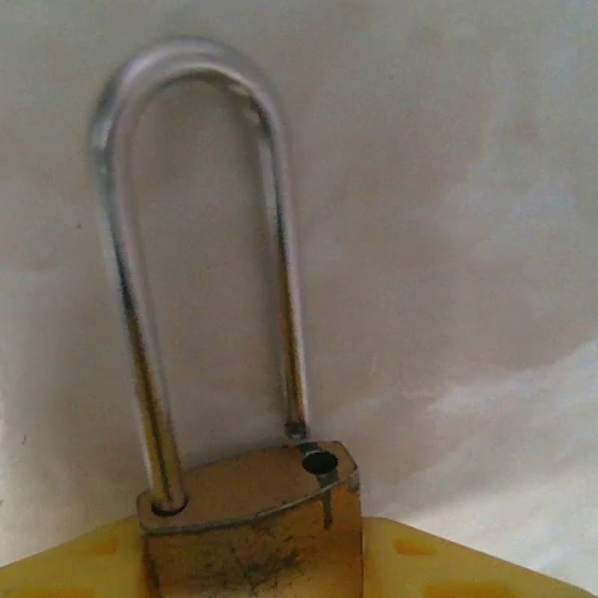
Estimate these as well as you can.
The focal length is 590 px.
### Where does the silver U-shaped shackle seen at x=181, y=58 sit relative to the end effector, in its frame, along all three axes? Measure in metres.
left by 0.008, up by 0.071, forward by 0.002

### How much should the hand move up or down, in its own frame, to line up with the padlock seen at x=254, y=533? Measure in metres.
up by 0.014

